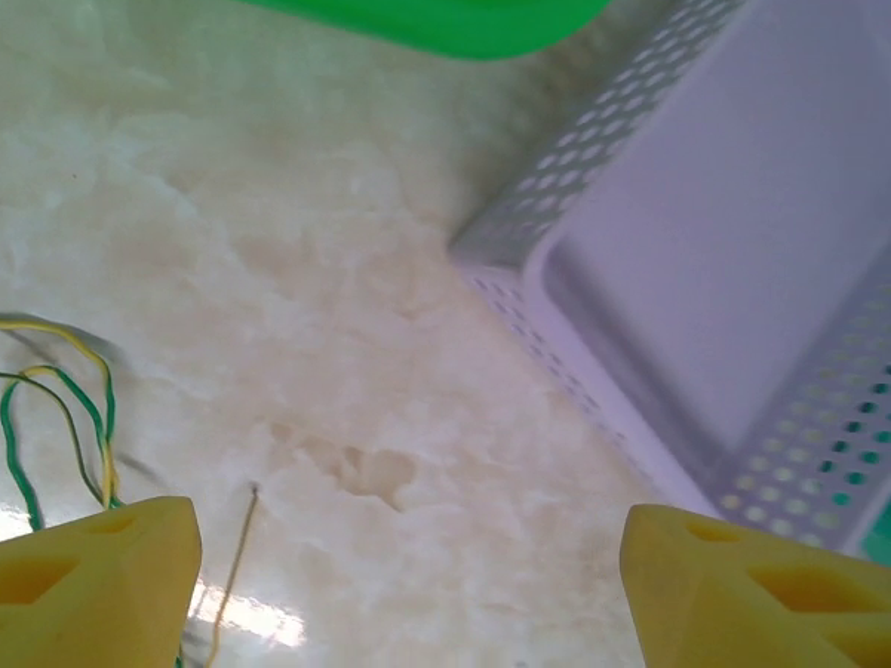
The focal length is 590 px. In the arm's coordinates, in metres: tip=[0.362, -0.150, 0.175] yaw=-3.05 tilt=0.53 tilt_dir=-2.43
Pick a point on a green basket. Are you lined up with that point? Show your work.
Green basket: pixel (470, 8)
Spot straight below the gripper: (240, 343)
Error right in the image ≈ 0.046 m
Error up in the image ≈ 0.106 m
Image right, in the arm's axes = (cos(yaw), sin(yaw)) = (cos(-3.05), sin(-3.05)) = (-0.996, -0.091)
Image up, in the arm's axes = (-sin(yaw), cos(yaw)) = (0.091, -0.996)
Move = error right * image right + error up * image up = 0.046 * (-0.996, -0.091) + 0.106 * (0.091, -0.996) = (-0.036, -0.110) m
Target = tip + move = (0.362, -0.150) + (-0.036, -0.110) = (0.326, -0.260) m
Length of the move = sqrt((-0.036)^2 + (-0.110)^2) = 0.116 m
Lined up (within 0.02 m)? 0.116 >= 0.02, so no
